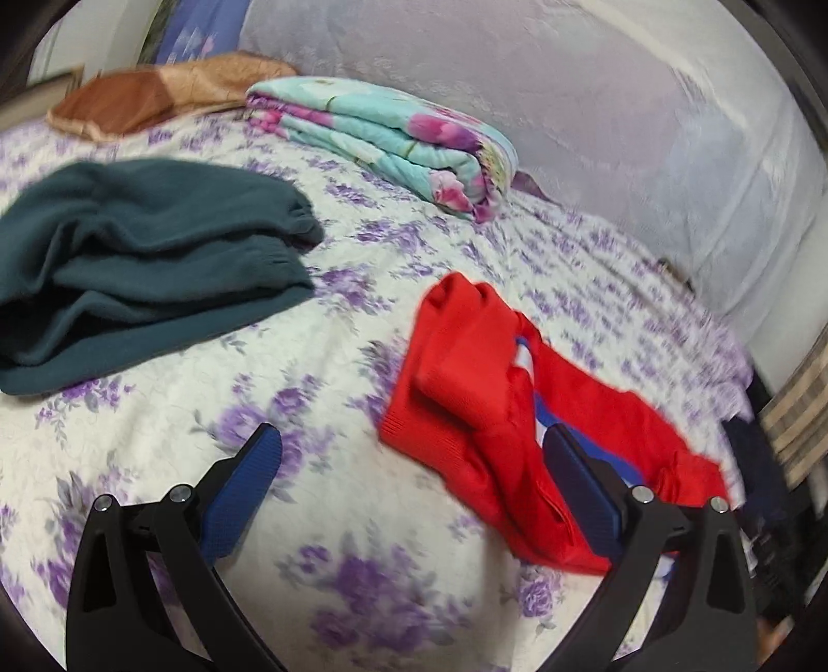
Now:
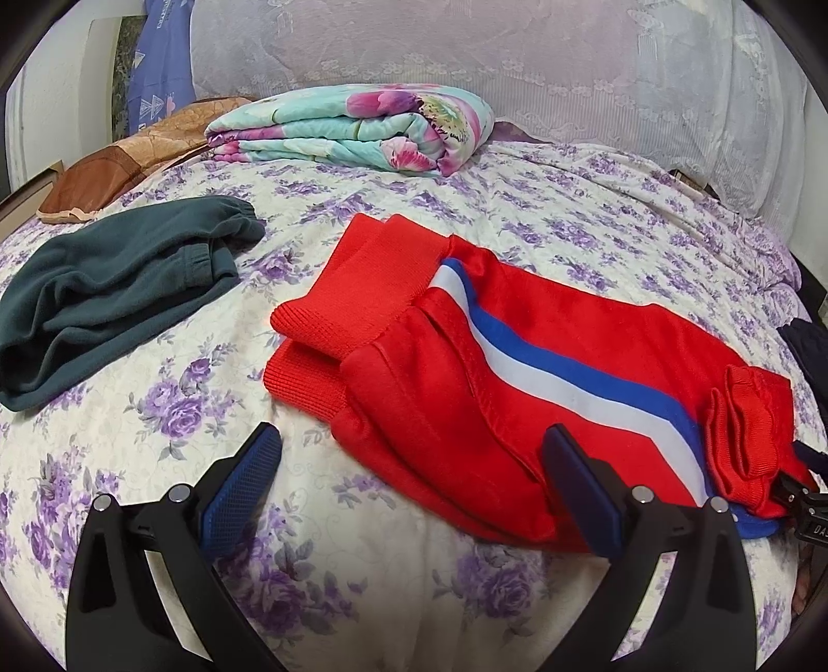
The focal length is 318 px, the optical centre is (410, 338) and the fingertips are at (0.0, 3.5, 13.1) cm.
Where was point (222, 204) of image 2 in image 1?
[293, 195]
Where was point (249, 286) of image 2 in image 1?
[334, 310]
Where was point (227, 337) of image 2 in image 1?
[317, 367]
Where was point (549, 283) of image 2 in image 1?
[568, 363]
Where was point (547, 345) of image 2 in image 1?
[561, 416]
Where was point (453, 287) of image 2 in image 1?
[529, 367]
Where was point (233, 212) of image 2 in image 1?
[298, 205]
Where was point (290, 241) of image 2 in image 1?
[363, 263]
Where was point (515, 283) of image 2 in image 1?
[545, 359]
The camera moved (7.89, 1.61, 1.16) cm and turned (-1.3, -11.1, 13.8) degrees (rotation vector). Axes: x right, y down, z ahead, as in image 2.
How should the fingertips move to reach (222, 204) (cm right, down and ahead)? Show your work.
In image 1: (293, 195)
Lens distortion: too large to triangulate
Depth ≈ 20.1 cm
Right of the camera ≈ -14.7 cm
Down from the camera ≈ -10.5 cm
Offset = (right, down, depth) − fingertips = (-14.7, -10.5, 20.1) − (0.0, 3.5, 13.1) = (-14.7, -14.0, 7.0) cm
Would the fingertips close on that exact spot? no
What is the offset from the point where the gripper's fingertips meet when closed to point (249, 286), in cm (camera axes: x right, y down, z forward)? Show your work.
In image 1: (334, 310)
Lens distortion: too large to triangulate
Depth ≈ 16.1 cm
Right of the camera ≈ -9.1 cm
Down from the camera ≈ -2.9 cm
Offset = (right, down, depth) − fingertips = (-9.1, -2.9, 16.1) − (0.0, 3.5, 13.1) = (-9.1, -6.4, 3.0) cm
Would the fingertips close on that exact spot? no
